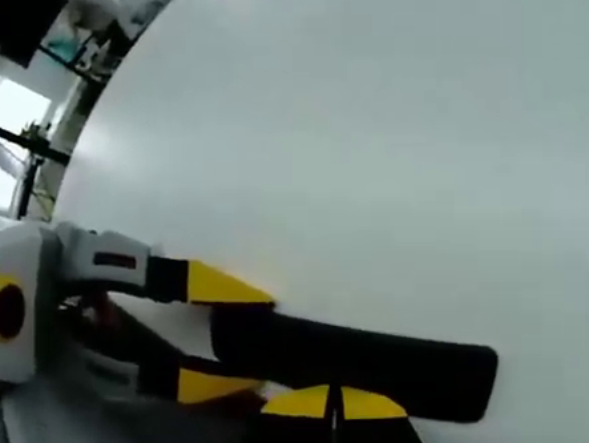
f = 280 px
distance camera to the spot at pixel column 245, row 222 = 18.5 cm.
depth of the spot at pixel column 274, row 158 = 19.0 cm.
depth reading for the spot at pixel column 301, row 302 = 15.1 cm.
